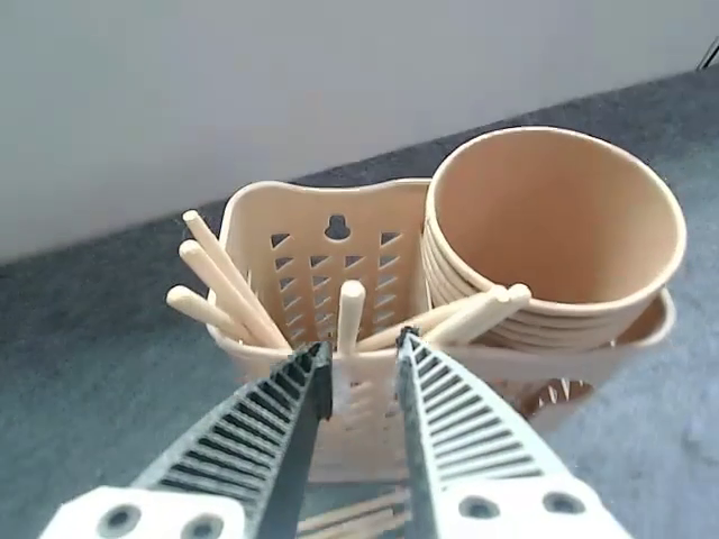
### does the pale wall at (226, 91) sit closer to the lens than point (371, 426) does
No.

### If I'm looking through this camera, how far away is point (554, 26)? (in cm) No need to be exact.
42 centimeters.

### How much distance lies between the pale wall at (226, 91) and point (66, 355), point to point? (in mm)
202 millimeters.

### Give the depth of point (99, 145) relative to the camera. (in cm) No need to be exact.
34 centimeters.

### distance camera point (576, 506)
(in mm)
66 millimeters.

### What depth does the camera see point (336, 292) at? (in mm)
246 millimeters.

